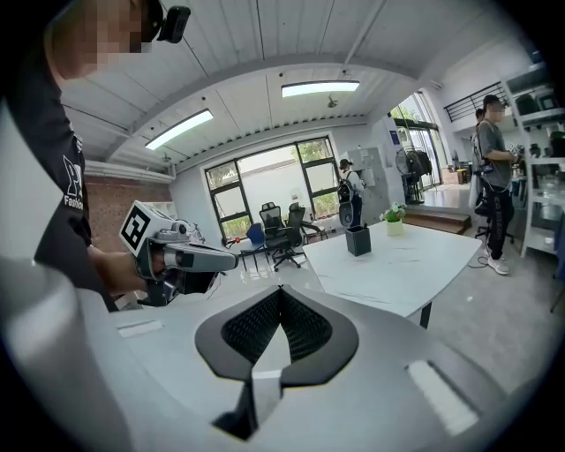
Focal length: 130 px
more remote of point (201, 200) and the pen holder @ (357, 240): point (201, 200)
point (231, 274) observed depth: 8.0 feet
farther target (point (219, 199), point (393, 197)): point (219, 199)
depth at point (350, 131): 9.9 feet
